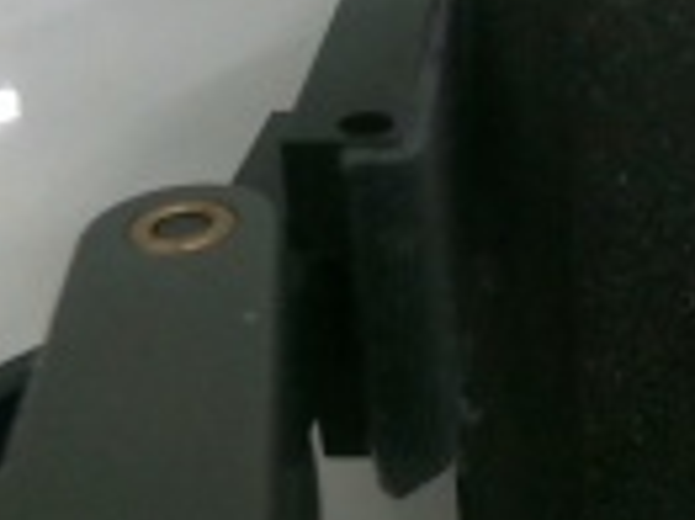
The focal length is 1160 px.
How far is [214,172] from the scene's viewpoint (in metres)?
0.122

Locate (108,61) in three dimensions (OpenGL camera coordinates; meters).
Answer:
(-0.022, 0.019, -0.117)

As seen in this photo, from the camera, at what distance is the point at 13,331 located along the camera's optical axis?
123 millimetres

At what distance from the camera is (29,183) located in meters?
0.119

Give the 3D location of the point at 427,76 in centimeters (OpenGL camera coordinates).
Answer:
(0.6, 1.4, -8.5)

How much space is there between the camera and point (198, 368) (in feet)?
0.226

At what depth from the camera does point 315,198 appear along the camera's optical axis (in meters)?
0.081

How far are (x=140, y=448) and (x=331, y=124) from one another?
27 mm

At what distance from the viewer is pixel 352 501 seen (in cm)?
13.1

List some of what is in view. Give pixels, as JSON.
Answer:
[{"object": "purple-backed eraser", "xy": [687, 321]}]

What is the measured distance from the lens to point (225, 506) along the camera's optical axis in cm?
5.9

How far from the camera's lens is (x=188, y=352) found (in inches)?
2.77
